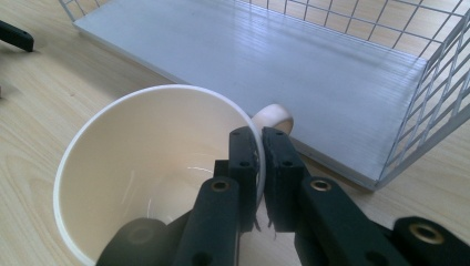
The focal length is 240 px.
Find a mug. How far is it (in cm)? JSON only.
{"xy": [144, 151], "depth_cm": 16.3}
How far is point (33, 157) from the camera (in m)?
0.22
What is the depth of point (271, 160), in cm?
8.5
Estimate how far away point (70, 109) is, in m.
0.25
